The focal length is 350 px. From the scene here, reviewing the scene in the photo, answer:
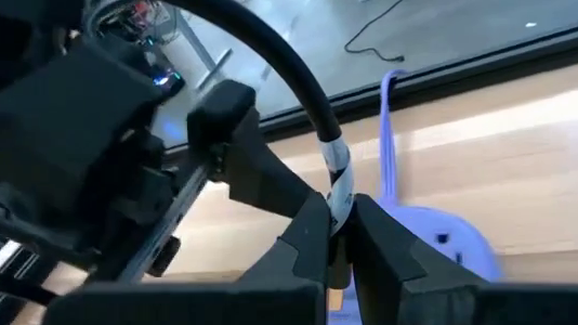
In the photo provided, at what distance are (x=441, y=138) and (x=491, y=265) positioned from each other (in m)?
0.120

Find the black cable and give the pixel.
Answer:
[288, 65]

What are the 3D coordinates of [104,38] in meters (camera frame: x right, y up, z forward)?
(-0.072, 0.049, 0.138)

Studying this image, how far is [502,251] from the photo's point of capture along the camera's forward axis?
0.172 meters

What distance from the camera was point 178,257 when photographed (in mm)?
305

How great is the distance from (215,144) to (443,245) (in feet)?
0.430

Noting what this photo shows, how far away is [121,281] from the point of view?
0.156 meters

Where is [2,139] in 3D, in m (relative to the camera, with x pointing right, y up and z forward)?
(-0.099, 0.008, 0.125)

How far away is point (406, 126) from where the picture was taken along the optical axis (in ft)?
0.903

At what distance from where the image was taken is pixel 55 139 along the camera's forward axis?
0.122 m

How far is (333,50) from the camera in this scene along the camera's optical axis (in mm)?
2377

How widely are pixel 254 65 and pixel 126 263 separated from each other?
2.880 m

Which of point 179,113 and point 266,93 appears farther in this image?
point 179,113

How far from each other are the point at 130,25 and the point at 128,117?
3.696 m

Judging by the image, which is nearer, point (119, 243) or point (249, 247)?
point (119, 243)

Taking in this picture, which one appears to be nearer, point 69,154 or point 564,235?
point 69,154

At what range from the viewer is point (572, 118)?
202 mm

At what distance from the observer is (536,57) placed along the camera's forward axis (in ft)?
0.796
